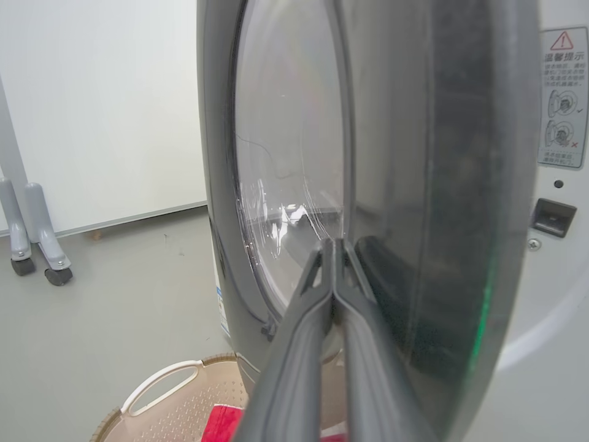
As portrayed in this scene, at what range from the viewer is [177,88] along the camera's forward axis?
3.346 ft

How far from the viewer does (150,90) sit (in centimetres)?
97.7

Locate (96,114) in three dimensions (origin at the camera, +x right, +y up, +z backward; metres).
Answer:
(-0.559, 0.298, -0.909)

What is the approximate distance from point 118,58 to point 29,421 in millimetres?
897

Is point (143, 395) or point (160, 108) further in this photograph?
point (160, 108)

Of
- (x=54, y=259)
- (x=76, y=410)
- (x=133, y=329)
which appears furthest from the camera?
(x=54, y=259)

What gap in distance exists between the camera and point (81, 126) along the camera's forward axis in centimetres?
89.3

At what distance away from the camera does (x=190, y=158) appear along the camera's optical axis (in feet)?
3.583

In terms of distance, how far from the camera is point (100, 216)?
37.88 inches

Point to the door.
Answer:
(450, 184)

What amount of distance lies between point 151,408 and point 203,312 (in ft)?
1.187

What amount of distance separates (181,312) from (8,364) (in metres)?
0.320

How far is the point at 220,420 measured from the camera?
1.168ft

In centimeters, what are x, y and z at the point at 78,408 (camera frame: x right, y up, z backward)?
(-35.6, -30.8, -48.5)

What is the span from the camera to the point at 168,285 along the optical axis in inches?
33.31

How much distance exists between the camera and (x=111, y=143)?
0.946 meters

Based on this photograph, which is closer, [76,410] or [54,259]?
[76,410]

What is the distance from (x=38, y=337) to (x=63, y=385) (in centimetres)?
17.6
